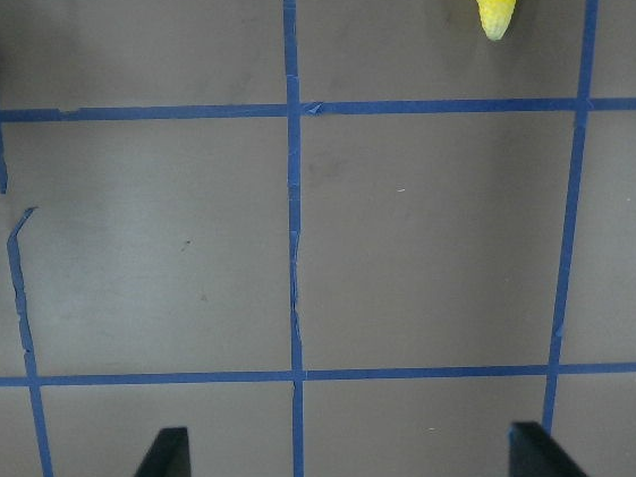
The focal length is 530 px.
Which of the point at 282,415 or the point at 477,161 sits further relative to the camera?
the point at 282,415

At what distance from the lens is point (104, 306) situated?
0.46m

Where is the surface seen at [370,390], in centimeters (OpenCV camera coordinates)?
(4.9, 14.2, 49.2)

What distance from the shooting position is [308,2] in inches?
16.07

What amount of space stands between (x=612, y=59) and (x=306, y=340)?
0.34 m

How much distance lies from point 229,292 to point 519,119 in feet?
0.94

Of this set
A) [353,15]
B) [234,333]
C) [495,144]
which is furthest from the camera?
[234,333]

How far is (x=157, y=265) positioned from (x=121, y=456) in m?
0.20

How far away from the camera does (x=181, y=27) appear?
0.41 meters

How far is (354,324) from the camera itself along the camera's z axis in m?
0.47

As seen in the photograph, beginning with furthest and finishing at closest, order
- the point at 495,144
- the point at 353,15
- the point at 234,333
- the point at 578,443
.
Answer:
the point at 578,443 → the point at 234,333 → the point at 495,144 → the point at 353,15

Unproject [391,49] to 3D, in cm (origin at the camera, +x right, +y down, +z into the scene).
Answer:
(5.8, -14.9, 41.9)

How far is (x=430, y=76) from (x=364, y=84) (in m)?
0.05

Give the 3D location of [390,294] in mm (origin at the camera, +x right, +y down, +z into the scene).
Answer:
(64, 50, 469)

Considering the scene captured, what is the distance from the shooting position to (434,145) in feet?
1.44

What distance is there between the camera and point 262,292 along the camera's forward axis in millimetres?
465

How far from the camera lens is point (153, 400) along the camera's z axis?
48.8 centimetres

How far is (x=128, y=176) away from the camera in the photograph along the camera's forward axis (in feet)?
1.43

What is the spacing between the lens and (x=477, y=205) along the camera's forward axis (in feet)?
1.48

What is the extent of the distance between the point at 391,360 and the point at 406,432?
77mm

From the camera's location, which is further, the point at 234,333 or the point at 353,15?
the point at 234,333

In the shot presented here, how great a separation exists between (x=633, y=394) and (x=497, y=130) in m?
0.29

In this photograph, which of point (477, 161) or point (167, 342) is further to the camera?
point (167, 342)
